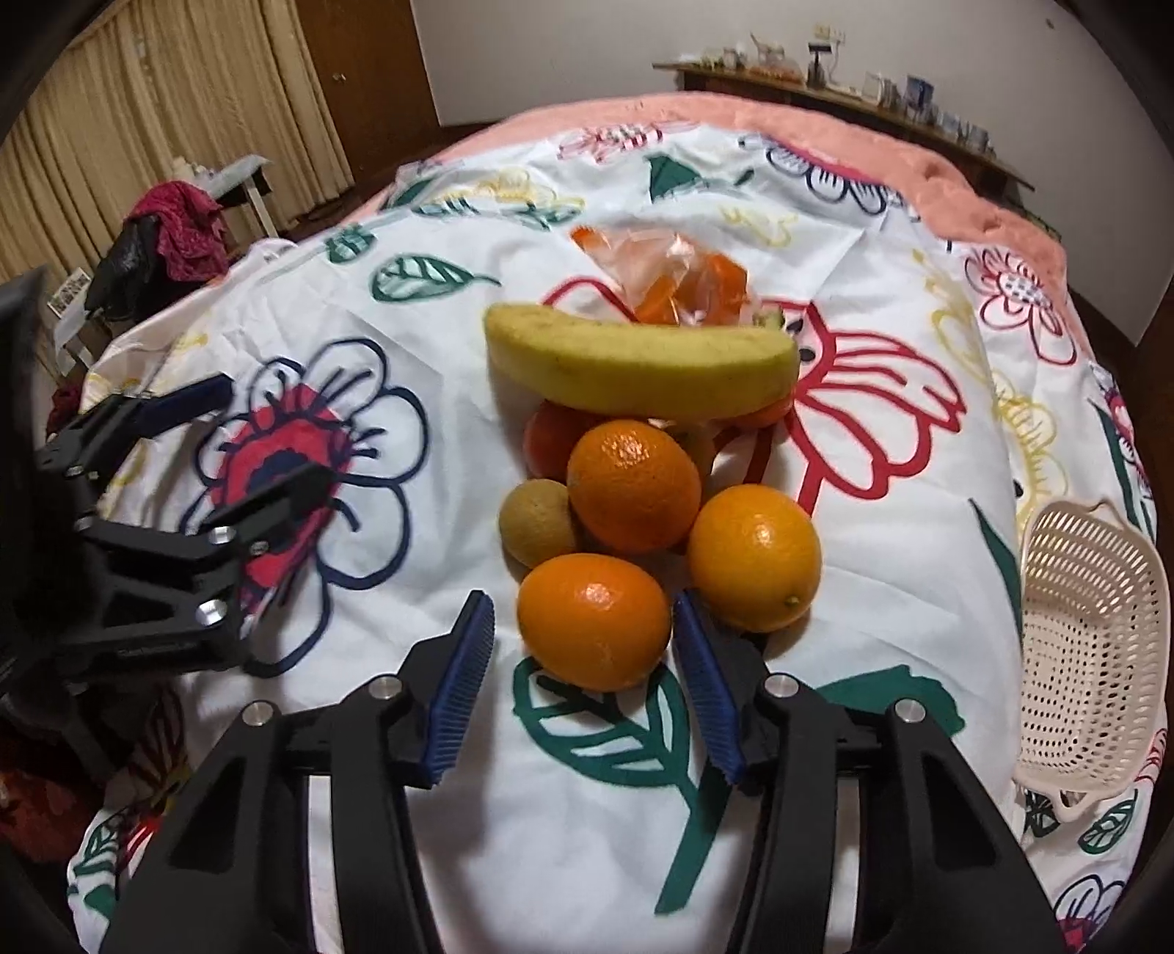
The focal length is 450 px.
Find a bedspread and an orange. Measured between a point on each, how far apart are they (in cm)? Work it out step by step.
Bedspread: pixel (918, 588), depth ~ 10.8 cm
Orange: pixel (595, 621), depth ~ 10.9 cm
Difference across the image ~ 10.0 cm
Depth difference = 10.9 - 10.8 = 0.1 cm
Distance = sqrt(difference across the image**2 + depth difference**2) = sqrt(10.0**2 + 0.1**2) = 10.0 cm
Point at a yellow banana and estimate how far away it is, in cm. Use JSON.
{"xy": [639, 368], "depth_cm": 12.2}
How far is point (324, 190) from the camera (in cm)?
234.7
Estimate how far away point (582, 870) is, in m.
0.081
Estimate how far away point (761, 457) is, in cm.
16.3
